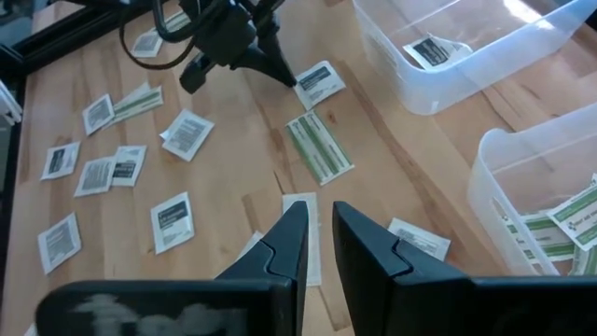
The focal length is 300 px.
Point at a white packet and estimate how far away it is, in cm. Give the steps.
Location: (59, 239)
Edges: (40, 256), (78, 231)
Size in pixels = √((78 - 40)² + (256 - 231)²) = 45 px
Physical size ≈ 5.5 cm
Distance = focal length × physical size / size in pixels = 300 × 5.5 / 45 = 36.7 cm
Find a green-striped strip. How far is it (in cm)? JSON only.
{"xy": [588, 200], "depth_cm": 23.4}
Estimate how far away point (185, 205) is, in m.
0.345
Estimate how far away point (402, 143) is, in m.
0.309
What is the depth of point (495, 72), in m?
0.288
